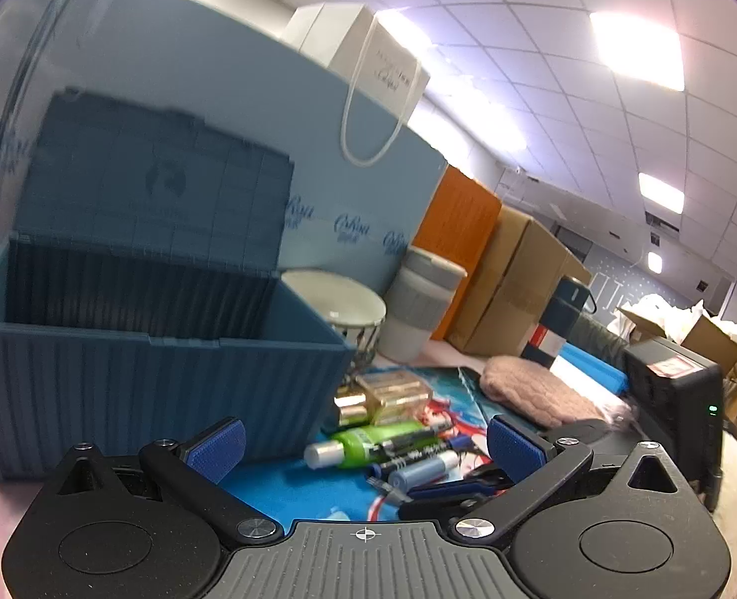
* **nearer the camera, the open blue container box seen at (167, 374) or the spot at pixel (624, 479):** The spot at pixel (624, 479)
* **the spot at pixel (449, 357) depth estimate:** 61 centimetres
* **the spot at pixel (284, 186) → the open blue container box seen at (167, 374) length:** 19 centimetres
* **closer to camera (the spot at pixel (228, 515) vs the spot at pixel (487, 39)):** The spot at pixel (228, 515)
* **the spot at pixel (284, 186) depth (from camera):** 29 centimetres
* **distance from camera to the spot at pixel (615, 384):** 110 centimetres
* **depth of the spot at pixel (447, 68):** 338 centimetres
